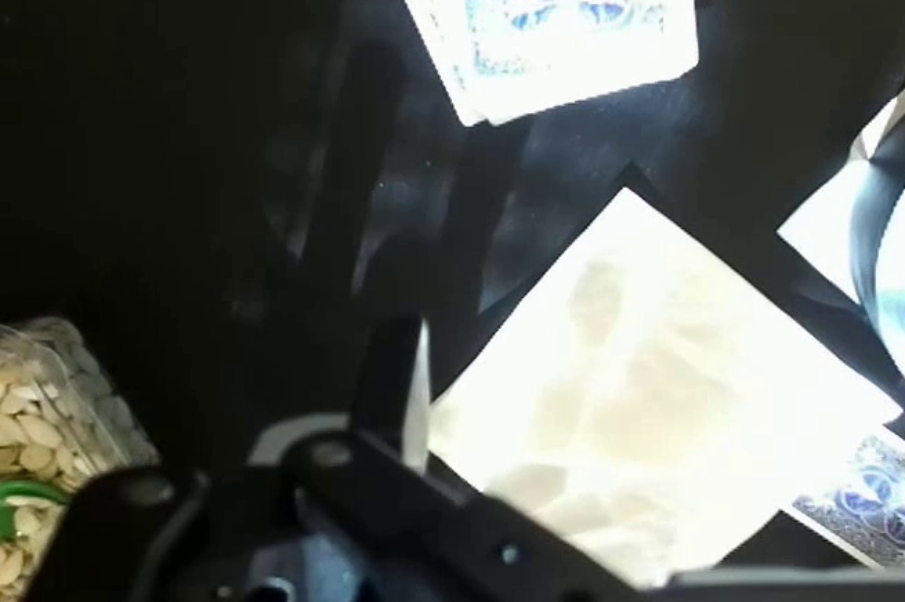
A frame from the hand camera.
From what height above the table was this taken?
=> around 16.6 inches
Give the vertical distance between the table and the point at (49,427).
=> around 1.5 inches
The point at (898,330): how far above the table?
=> around 1.9 inches
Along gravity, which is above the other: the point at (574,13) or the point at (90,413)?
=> the point at (90,413)
